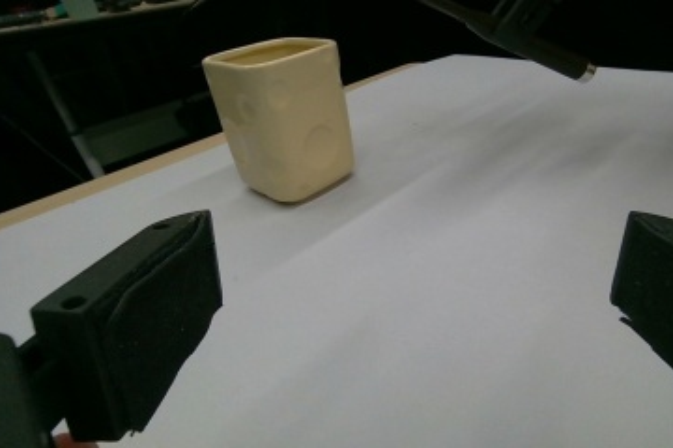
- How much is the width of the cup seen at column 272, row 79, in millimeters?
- 95 mm
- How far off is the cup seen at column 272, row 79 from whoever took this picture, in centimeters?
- 26.9 cm
